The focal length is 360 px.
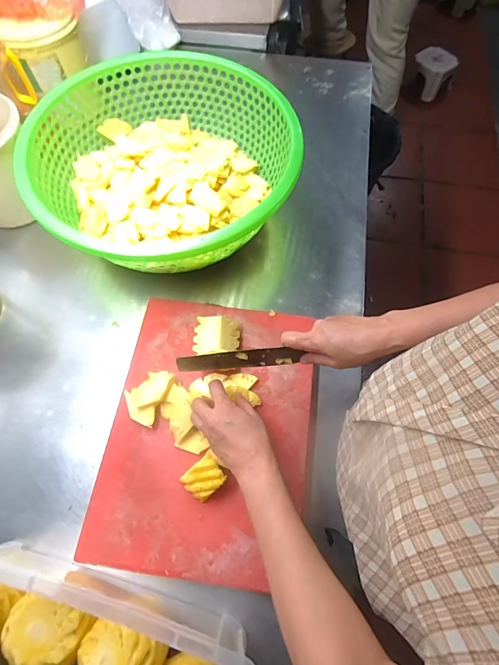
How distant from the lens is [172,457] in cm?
53.7

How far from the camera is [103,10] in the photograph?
0.778m

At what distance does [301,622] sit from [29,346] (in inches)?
22.12

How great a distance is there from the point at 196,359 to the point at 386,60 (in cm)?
170.2

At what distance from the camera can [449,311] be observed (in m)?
0.408

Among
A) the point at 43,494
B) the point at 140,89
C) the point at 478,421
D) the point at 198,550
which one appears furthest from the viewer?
the point at 140,89

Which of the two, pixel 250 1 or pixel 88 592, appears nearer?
pixel 88 592

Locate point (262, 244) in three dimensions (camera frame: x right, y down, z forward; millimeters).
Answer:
(28, -186, 757)

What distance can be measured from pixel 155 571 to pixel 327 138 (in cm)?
87.5

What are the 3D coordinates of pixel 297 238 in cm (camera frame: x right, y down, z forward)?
(9.7, -18.8, 72.0)

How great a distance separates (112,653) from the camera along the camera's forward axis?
0.376 meters

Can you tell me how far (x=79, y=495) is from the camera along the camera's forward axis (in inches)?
21.34

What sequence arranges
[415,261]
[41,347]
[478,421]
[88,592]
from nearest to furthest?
[478,421] < [88,592] < [41,347] < [415,261]

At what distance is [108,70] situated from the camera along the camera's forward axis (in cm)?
65.6

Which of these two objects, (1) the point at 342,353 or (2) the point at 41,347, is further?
(2) the point at 41,347

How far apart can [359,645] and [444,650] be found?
0.511 feet

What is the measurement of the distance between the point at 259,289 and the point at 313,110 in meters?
0.482

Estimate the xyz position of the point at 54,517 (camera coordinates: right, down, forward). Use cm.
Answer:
(-28.3, 26.9, 52.8)

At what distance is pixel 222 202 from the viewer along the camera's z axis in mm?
624

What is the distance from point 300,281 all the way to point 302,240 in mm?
97

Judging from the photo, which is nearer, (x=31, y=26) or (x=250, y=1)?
(x=31, y=26)

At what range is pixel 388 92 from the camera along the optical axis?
1.590 meters

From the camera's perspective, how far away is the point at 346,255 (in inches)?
27.81
